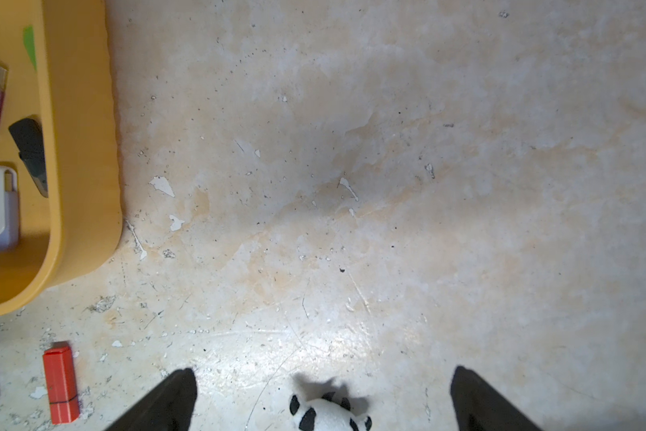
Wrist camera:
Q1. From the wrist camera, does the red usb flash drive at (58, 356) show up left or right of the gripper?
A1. For the red usb flash drive at (58, 356), it's left.

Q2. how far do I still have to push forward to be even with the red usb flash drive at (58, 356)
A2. 8.3 centimeters along the approach axis.

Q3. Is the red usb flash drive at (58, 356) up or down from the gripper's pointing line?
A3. In gripper coordinates, the vertical direction toward the red usb flash drive at (58, 356) is down.

